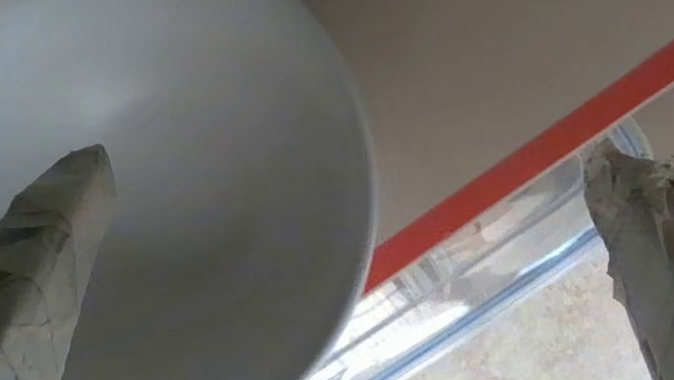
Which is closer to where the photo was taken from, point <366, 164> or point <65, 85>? Point <366, 164>.
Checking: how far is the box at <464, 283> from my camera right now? Roughly 39.0cm.
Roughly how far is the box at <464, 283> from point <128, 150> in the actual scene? Roughly 25.7cm.
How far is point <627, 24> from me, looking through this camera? Roughly 19.1cm.
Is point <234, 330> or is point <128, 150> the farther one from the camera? Point <128, 150>.
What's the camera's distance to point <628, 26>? Roughly 19.1cm.
